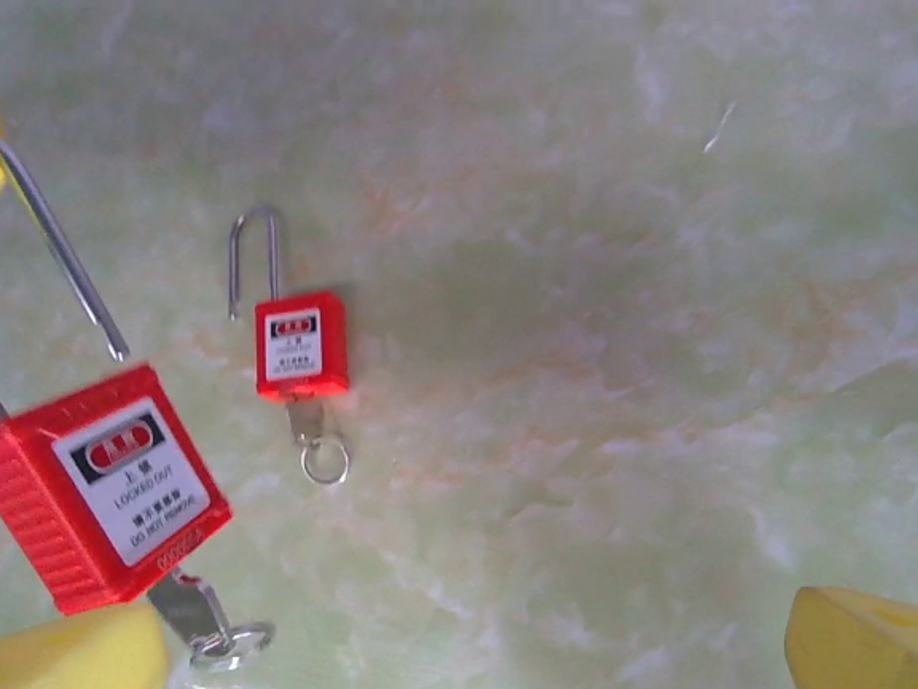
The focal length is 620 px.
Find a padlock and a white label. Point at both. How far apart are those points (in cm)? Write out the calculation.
Padlock: at (98, 482), depth ≈ 13.1 cm
White label: at (126, 463), depth ≈ 13.9 cm
Offset in the image plane ≈ 0.4 cm
Depth offset = 13.9 - 13.1 = 0.8 cm
Straight-line distance = √(offset in the image plane² + depth offset²) = √(0.4² + 0.8²) = 0.9 cm
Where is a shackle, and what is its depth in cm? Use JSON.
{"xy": [274, 219], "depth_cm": 32.2}
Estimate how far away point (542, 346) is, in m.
0.284
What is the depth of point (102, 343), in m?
0.328
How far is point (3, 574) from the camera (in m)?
0.313
